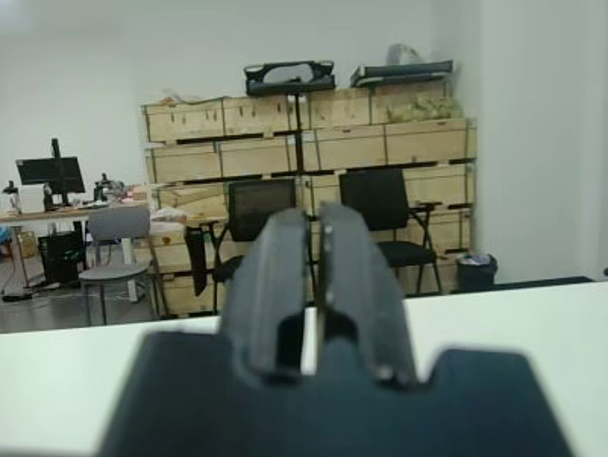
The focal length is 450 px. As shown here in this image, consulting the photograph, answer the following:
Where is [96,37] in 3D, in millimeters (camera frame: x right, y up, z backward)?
(-1889, 1734, -4205)

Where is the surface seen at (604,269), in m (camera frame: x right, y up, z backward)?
(1.720, -0.235, -2.525)

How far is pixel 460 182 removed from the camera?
2.713 m

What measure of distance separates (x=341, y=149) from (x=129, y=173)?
8.095ft

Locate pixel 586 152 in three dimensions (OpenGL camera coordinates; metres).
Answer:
(1.549, 0.416, -2.464)

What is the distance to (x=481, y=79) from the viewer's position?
97.01 inches

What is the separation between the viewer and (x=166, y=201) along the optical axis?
2.796 m

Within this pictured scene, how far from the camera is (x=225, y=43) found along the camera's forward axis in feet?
9.698

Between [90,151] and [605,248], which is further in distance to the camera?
[90,151]

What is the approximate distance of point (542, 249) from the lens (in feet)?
8.404

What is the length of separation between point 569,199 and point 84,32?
4.208m

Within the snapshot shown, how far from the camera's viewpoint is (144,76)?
2990mm

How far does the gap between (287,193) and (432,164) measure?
90.9 cm

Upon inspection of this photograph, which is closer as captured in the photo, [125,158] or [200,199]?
[200,199]

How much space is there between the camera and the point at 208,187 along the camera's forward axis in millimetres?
2778

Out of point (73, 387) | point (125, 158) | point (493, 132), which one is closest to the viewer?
point (73, 387)

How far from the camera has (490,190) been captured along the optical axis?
254.7cm

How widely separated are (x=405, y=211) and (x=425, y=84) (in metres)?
0.832

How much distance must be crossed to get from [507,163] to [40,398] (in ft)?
8.386

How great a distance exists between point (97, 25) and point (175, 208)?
8.292ft

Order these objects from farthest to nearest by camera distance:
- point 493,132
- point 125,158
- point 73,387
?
1. point 125,158
2. point 493,132
3. point 73,387

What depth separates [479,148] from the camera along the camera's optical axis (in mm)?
2540

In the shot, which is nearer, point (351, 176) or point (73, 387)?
point (73, 387)
